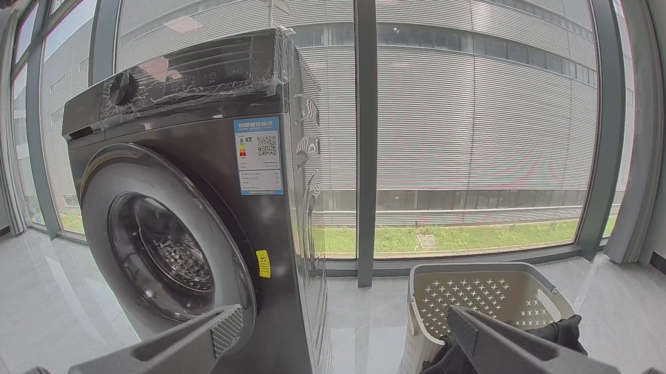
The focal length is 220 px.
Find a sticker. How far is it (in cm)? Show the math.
Position in the image: (257, 135)
Edges: (255, 118), (261, 194)
Apparent span = √((261 − 255)² + (194 − 118)²) = 76 px
Actual span ≈ 10.7 cm
Distance = focal length × actual span ÷ apparent span = 220 × 10.7 ÷ 76 = 31.0 cm
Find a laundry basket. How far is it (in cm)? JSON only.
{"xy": [513, 293], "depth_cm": 51.0}
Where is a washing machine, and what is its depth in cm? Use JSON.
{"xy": [194, 149], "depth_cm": 29.7}
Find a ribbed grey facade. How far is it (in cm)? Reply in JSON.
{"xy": [488, 128], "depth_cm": 88.4}
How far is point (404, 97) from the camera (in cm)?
87.0
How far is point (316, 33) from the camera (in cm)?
80.2
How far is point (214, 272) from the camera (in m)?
0.330
